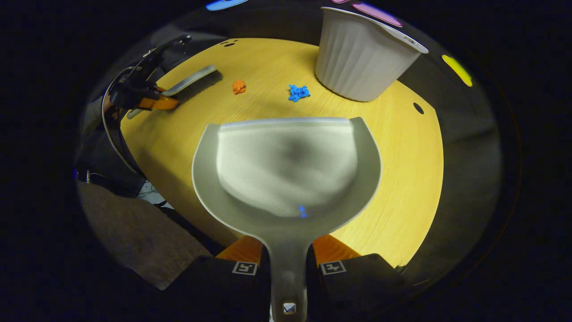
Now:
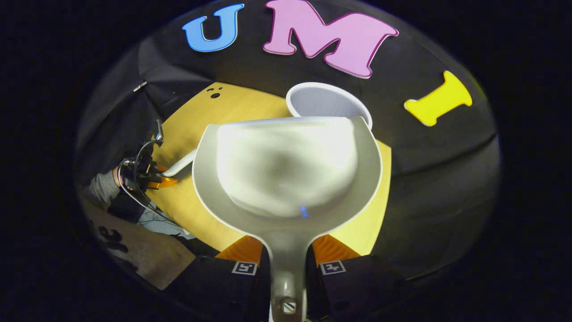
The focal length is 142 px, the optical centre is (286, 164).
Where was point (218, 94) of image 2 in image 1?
[233, 43]
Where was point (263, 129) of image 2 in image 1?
moved
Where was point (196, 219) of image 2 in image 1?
[172, 167]
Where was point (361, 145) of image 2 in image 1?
moved
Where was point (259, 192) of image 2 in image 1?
moved
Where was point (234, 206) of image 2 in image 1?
moved
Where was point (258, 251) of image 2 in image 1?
on the gripper
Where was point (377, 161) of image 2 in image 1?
moved
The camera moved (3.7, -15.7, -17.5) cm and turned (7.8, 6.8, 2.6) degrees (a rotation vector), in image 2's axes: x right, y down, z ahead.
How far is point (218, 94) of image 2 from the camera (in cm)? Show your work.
In image 1: (233, 43)
Lens distortion: too large to triangulate
Depth by eye ≈ 64.6 cm
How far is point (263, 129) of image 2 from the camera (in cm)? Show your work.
In image 1: it moved, so can't triangulate
Depth by eye ≈ 16.9 cm
